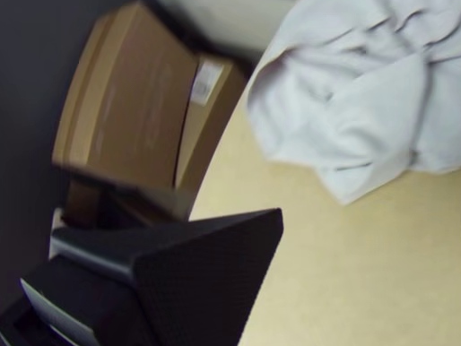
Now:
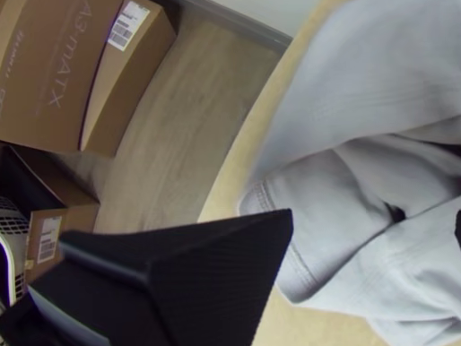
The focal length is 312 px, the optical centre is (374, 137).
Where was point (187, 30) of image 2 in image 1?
hidden
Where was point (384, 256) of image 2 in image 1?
[321, 121]
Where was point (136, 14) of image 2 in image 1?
[212, 71]
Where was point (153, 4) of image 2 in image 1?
[226, 60]
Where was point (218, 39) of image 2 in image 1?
hidden
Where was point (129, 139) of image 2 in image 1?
hidden
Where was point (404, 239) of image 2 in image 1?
[331, 108]
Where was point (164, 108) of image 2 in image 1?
hidden
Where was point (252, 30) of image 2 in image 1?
hidden
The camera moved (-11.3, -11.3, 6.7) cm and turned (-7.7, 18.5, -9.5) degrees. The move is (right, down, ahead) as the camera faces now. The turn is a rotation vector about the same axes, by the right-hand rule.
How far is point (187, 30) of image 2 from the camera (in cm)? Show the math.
In image 1: hidden, so can't triangulate
Estimated depth ~ 91.0 cm
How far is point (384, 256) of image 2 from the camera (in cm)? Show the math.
In image 1: (321, 121)
Lens distortion: too large to triangulate
Estimated depth ~ 14.3 cm
